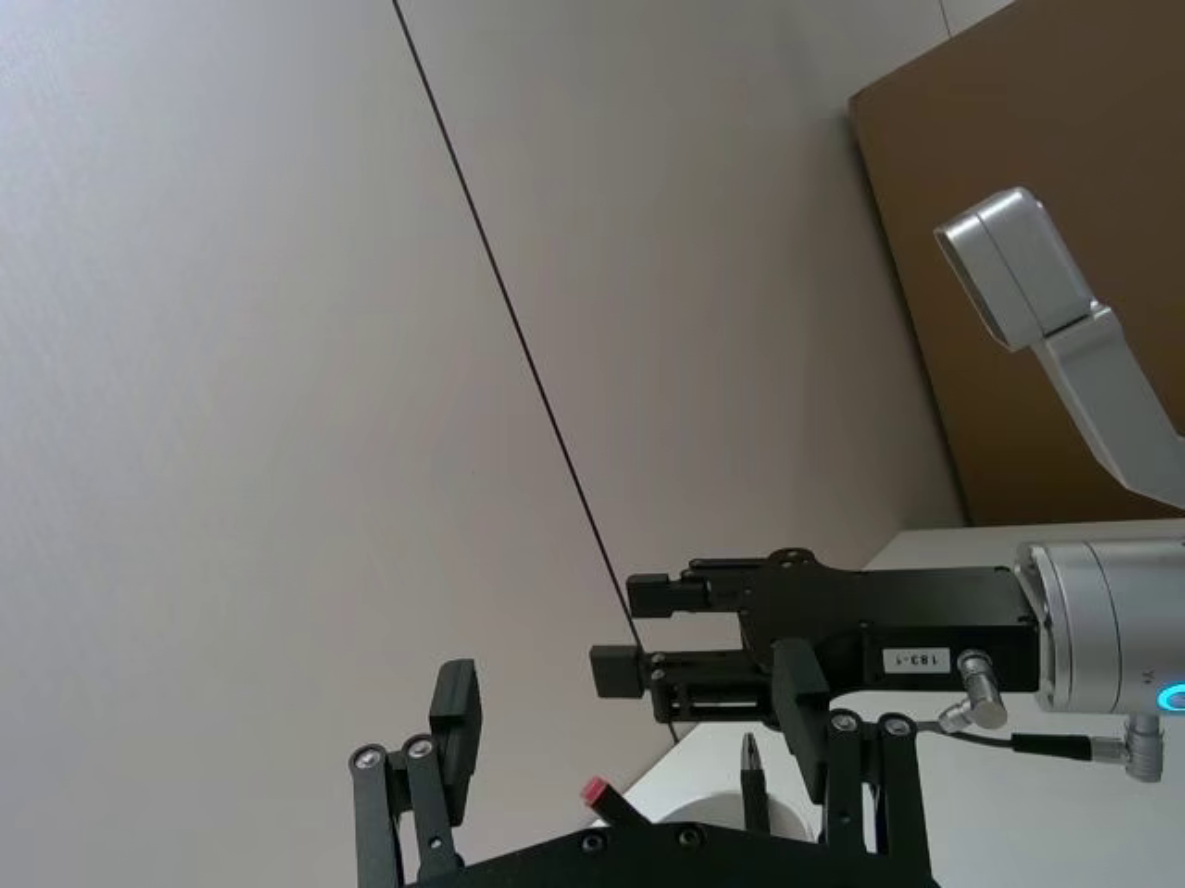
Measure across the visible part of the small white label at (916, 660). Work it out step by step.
Real size ≈ 2.0 cm
Edge pixels: (884, 660), (948, 660)
Size in pixels = 948 - 884 = 64 px
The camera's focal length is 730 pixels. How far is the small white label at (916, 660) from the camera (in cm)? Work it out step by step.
Depth = focal length · real size / size in pixels = 730 · 2.0 / 64 = 22.8 cm
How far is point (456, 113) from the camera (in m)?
0.55
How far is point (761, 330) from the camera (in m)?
0.74
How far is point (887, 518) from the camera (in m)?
0.84
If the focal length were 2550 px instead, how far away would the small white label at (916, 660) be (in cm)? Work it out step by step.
Depth = focal length · real size / size in pixels = 2550 · 2.0 / 64 = 79.7 cm
